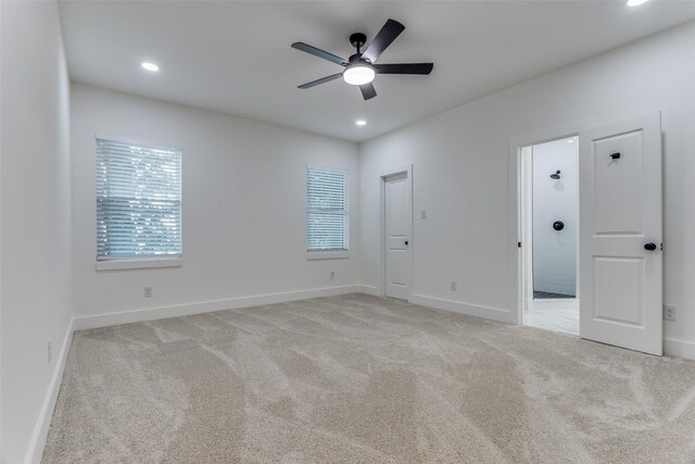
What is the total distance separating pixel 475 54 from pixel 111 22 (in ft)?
10.0

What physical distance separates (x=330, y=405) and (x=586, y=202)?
3.00 meters

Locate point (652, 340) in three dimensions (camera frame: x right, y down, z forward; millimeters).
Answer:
(2517, 897, 2818)

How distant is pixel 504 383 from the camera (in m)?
2.31

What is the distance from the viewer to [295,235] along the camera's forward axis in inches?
210

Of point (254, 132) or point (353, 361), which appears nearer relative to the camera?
point (353, 361)

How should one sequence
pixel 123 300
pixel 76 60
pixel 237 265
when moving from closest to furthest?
pixel 76 60, pixel 123 300, pixel 237 265

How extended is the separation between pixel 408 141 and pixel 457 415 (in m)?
4.05

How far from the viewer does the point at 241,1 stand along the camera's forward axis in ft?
8.00

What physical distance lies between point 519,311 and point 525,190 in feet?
5.24

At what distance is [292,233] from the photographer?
5.31 metres

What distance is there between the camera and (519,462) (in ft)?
4.98

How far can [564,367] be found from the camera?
2.58 metres

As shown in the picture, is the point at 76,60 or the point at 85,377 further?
the point at 76,60

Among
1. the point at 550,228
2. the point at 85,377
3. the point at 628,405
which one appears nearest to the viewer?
the point at 628,405

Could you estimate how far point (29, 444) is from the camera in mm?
1410

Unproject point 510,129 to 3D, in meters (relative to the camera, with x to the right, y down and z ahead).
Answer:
(1.86, -1.16, 3.89)

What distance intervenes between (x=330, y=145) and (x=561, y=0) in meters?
3.81

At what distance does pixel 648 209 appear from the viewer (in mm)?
2859

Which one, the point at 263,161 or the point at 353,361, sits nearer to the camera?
the point at 353,361

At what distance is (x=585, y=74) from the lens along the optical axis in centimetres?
329

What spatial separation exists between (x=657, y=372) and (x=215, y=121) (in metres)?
5.21

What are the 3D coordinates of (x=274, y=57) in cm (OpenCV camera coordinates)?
(-68, -162, 317)
